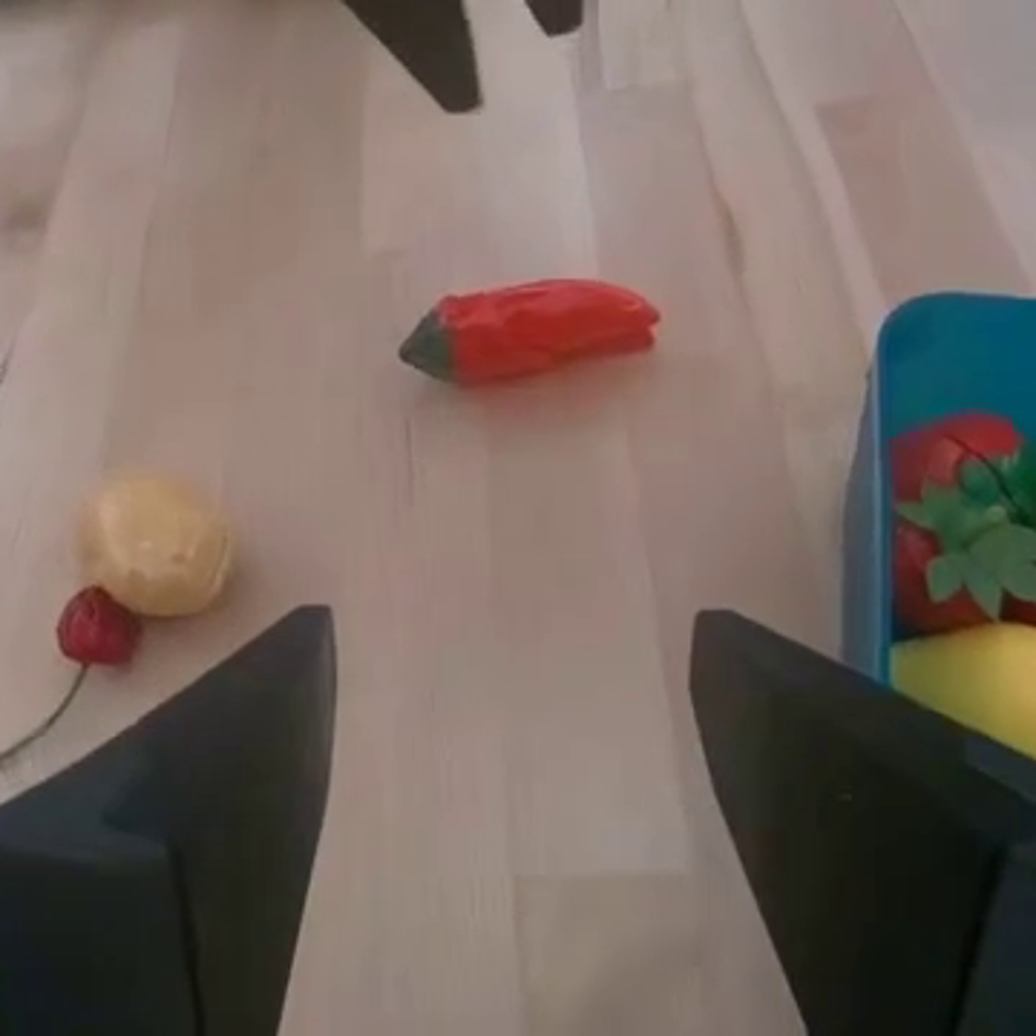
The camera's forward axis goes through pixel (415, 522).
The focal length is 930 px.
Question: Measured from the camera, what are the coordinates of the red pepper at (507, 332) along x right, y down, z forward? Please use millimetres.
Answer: (32, -61, 313)

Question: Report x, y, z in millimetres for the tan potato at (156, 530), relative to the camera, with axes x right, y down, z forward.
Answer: (-77, 5, 281)

